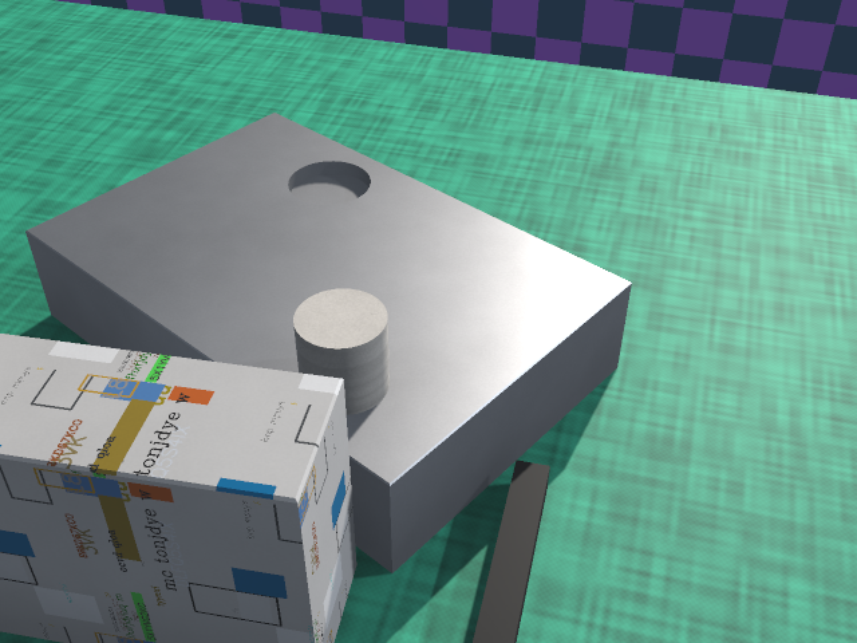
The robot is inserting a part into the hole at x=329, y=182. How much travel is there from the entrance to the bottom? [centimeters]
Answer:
0.7 cm
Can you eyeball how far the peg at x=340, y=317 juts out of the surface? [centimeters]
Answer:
2.8 cm
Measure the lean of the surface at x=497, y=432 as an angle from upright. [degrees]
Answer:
0°
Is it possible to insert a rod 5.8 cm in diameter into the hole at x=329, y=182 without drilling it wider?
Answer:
No
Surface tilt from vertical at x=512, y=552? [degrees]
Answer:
90°
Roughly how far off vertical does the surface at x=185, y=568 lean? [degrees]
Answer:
0°
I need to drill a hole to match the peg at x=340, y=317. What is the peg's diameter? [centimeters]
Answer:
2.9 cm
